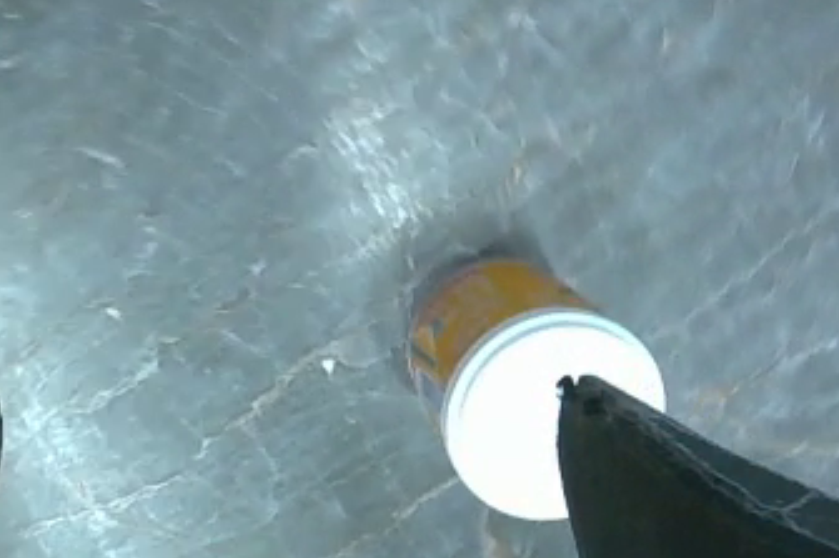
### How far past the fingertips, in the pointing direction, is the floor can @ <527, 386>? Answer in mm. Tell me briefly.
Roughly 79 millimetres ahead of the tips.

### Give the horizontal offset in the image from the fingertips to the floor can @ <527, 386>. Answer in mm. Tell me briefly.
72 millimetres right, more or less.

